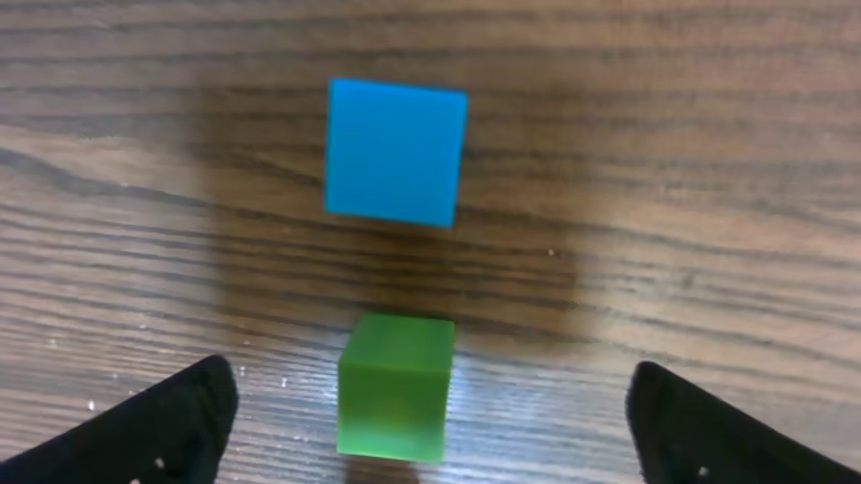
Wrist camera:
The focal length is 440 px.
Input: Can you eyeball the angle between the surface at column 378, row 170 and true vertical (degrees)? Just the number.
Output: 87
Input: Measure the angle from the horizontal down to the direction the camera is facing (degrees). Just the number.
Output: 76
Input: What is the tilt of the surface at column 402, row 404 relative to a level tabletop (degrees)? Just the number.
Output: 0
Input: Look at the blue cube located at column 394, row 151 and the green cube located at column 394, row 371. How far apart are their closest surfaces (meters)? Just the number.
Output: 0.032
